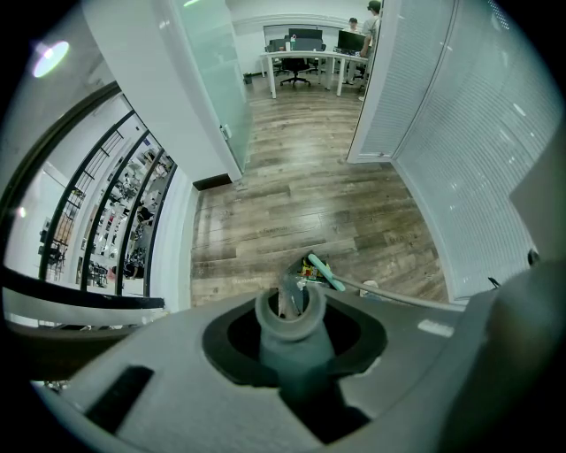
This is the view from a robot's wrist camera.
[INFO] depth gap pixel [277, 117] vs pixel [232, 215]: 52.1 centimeters
[INFO] pixel [203, 243] depth estimate: 79.0 centimeters
[INFO] Distance (pixel [252, 211], pixel [289, 213]): 24.5 centimeters
[INFO] pixel [259, 247] range from camera: 75.8 centimeters
[INFO] sensor-to-pixel [378, 113] distance: 59.7 centimeters
